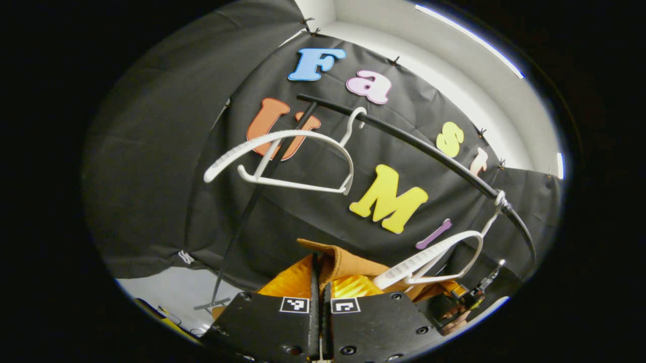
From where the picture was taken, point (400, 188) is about 74.1 centimeters away.
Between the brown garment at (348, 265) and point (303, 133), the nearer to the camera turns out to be the brown garment at (348, 265).
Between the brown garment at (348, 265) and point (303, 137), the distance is 67.0 centimeters.
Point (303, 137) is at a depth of 68.7 centimeters.
